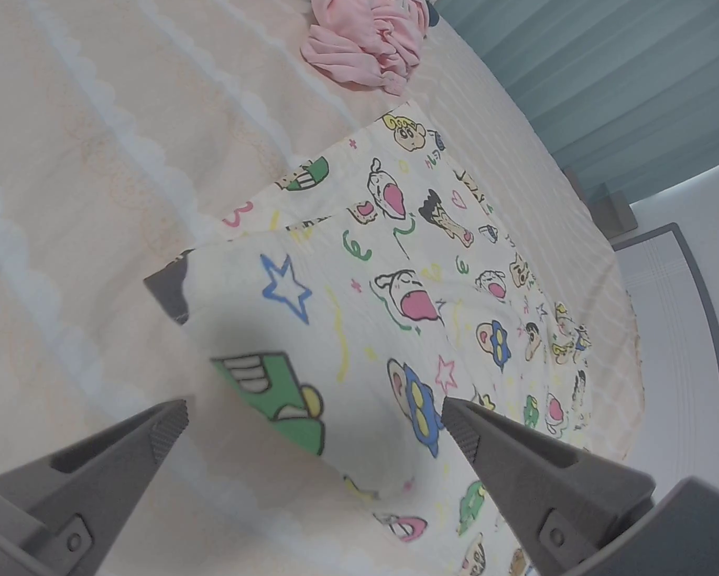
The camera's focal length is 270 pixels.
> what is distance of the point at 364,170 to the camera
18.6 cm
> What's the camera depth reading for the point at 467,327?
21.4 cm
> Which of the point at 190,371 or the point at 314,125 is the shorter distance from the camera?
the point at 190,371
